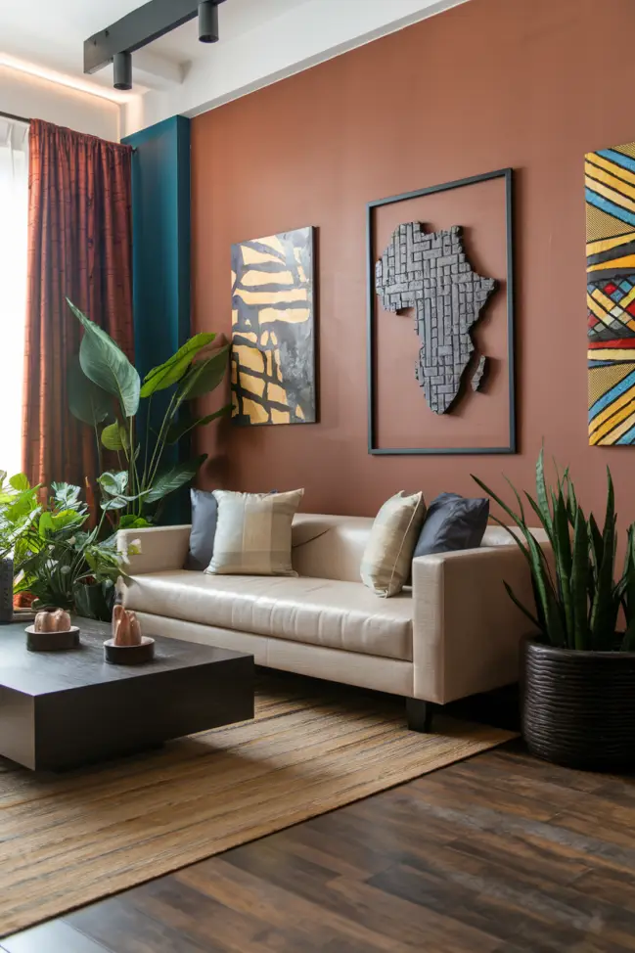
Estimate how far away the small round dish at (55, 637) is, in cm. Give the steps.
Edge pixels: (26, 638), (80, 638)
Physical size: about 17.4 cm
Size in pixels = 80 - 26 = 54 px
Focal length: about 890 px
Depth = focal length * physical size / size in pixels = 890 * 17.4 / 54 = 286.8 cm
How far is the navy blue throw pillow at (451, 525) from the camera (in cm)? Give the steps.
Edge pixels: (421, 526), (487, 526)
Physical size: about 23.7 cm
Size in pixels = 487 - 421 = 66 px
Depth = focal length * physical size / size in pixels = 890 * 23.7 / 66 = 319.6 cm
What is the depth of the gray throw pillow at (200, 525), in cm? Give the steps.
Edge pixels: (204, 491), (200, 571)
Physical size: about 37.3 cm
Size in pixels = sqrt((204 - 200)^2 + (571 - 491)^2) = 80 px
Depth = focal length * physical size / size in pixels = 890 * 37.3 / 80 = 415.0 cm
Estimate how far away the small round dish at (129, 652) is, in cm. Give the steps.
Edge pixels: (103, 652), (154, 649)
Physical size: about 15.3 cm
Size in pixels = sqrt((154 - 103)^2 + (652 - 649)^2) = 51 px
Depth = focal length * physical size / size in pixels = 890 * 15.3 / 51 = 267.0 cm
